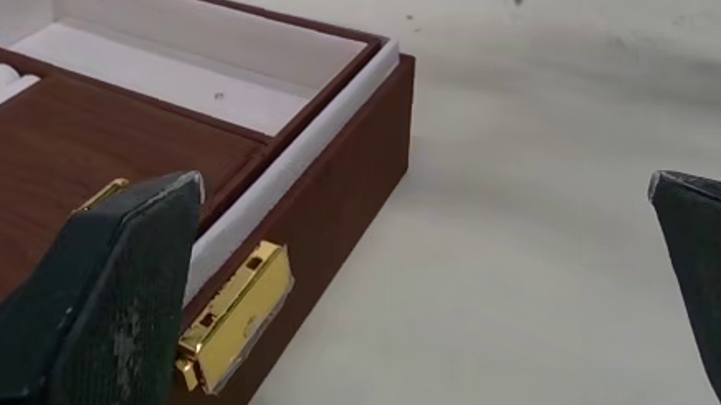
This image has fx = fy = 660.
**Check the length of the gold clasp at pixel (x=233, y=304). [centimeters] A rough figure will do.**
4 cm

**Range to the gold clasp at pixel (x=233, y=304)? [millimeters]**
141 mm

